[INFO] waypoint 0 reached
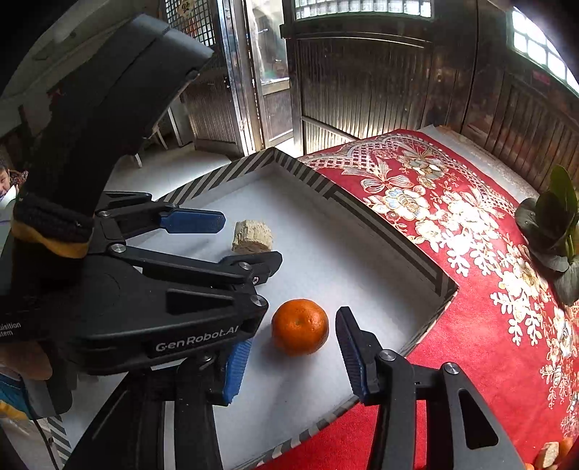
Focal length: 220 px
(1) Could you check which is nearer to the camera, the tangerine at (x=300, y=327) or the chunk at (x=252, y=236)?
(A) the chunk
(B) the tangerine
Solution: B
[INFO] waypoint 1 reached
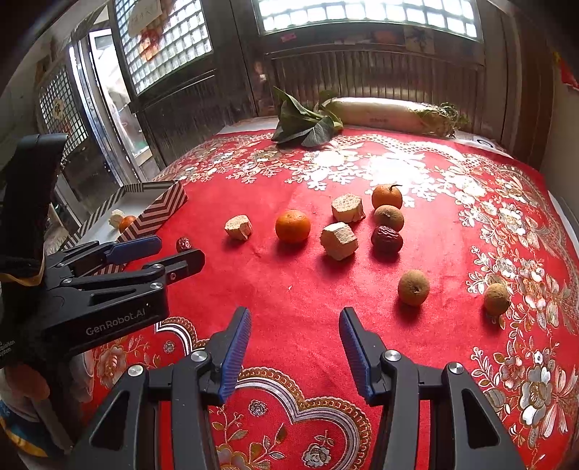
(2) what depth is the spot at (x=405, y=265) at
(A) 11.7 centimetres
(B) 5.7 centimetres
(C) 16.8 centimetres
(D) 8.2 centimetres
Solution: C
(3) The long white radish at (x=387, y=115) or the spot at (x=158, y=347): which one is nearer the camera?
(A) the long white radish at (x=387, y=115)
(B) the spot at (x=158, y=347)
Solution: B
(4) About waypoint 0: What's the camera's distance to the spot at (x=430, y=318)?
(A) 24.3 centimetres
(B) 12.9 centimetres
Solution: B
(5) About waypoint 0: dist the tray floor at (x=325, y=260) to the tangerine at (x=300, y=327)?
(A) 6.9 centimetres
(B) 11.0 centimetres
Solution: A
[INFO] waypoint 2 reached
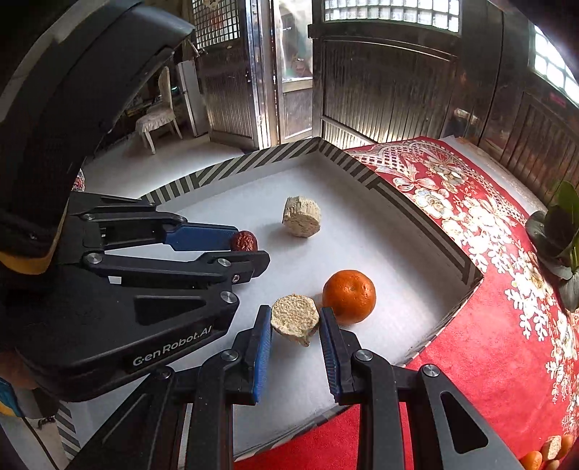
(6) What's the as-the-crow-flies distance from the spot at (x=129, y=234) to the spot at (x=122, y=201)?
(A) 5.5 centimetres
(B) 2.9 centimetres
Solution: B
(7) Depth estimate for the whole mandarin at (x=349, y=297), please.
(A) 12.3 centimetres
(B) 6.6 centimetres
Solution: A
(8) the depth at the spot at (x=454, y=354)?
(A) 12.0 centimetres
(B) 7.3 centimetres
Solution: A
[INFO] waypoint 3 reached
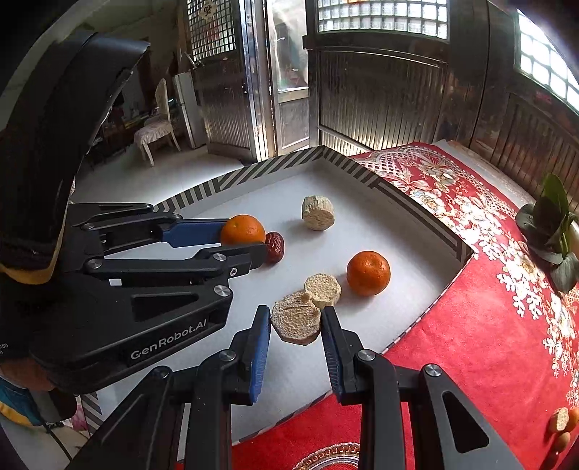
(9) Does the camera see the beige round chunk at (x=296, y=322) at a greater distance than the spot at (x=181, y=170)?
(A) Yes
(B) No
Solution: B
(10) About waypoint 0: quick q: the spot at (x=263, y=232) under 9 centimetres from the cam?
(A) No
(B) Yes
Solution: A
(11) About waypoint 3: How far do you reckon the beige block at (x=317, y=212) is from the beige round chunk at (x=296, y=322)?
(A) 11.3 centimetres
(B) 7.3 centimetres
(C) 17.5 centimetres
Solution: A
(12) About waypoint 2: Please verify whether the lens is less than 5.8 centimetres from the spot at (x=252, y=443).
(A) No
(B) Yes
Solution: A
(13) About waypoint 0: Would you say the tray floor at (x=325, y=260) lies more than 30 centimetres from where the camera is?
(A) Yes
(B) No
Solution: B
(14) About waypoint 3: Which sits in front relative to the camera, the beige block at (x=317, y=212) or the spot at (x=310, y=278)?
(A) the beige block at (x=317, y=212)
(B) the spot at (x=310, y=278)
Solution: B
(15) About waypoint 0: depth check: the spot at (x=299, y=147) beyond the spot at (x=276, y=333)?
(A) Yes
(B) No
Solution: A
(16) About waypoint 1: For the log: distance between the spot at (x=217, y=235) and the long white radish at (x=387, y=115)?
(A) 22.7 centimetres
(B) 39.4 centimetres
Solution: B
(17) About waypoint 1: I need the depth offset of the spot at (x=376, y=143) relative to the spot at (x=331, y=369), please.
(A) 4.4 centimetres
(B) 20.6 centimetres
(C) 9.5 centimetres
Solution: B
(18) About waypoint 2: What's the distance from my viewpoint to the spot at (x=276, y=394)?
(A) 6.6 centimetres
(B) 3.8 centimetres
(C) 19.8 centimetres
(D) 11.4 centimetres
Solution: D
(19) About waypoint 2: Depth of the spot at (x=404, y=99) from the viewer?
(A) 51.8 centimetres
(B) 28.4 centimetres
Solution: A
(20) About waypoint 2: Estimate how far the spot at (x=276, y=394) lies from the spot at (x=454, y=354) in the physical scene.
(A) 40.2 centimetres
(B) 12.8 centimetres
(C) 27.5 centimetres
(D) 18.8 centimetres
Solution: B
